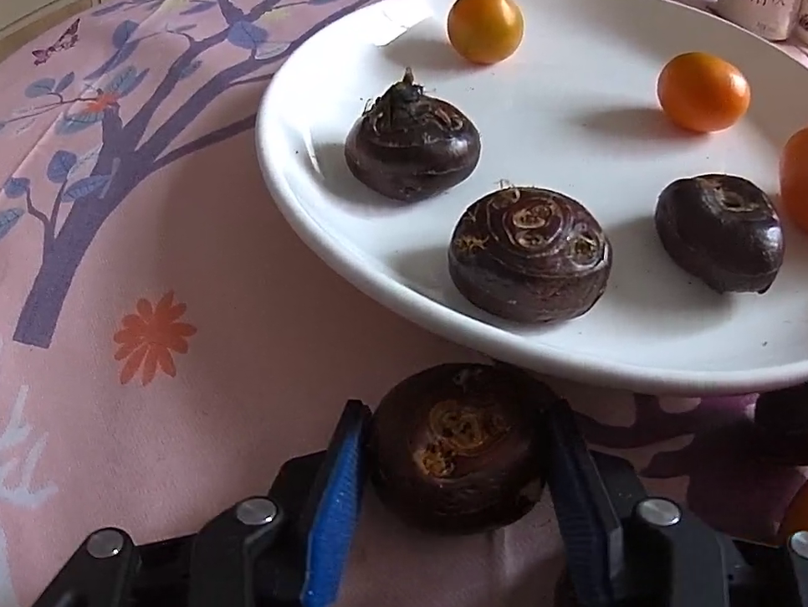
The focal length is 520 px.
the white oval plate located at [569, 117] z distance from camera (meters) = 0.21
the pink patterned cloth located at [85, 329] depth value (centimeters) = 15
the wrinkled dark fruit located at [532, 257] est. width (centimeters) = 4
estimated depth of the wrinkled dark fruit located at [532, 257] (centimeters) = 12
